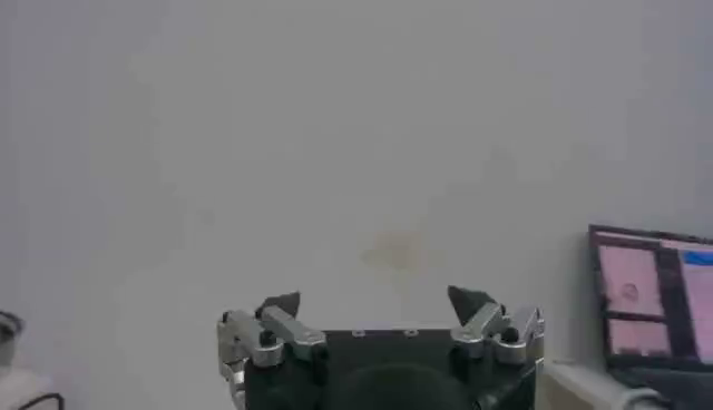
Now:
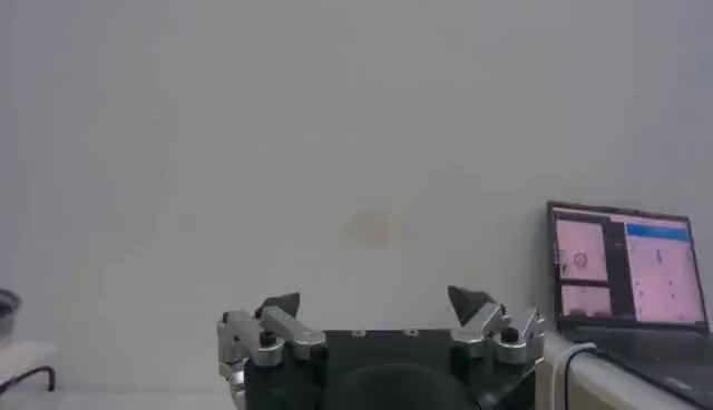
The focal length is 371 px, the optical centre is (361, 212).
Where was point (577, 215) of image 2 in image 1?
[624, 240]
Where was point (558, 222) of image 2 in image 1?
[602, 248]
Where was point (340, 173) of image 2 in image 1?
[363, 193]
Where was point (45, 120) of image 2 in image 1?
[65, 138]
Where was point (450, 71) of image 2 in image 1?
[480, 87]
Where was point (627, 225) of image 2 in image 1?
[683, 253]
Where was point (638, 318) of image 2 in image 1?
[703, 359]
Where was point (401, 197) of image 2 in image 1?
[428, 220]
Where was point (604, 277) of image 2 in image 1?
[659, 312]
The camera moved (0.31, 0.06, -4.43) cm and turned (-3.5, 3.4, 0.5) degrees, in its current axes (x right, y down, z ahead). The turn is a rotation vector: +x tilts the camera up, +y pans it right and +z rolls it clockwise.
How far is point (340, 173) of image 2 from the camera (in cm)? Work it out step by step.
Match in image 1: (363, 193)
Lens distortion: small
Corrected for the turn = (363, 193) rotated by (3.5, -3.4, -0.5) degrees = (341, 170)
Disparity in y = 170 - 173 = -3 px, too small to triangulate
Depth ~ 68.6 cm
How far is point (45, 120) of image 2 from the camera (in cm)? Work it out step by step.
Match in image 1: (65, 138)
Lens distortion: small
Corrected for the turn = (65, 138) rotated by (3.5, -3.4, -0.5) degrees = (22, 112)
Disparity in x = 22 - 45 = -23 px
Pixels from centre = 22 - 361 = -339 px
Depth = (focal length * move right - pixels from centre * move ahead) / disparity = (371 * 0.31 - (-339) * (-4.43)) / (-23) = (115.01 - 1501.77) / (-23) = -1386.76 / (-23) = 60.3 cm
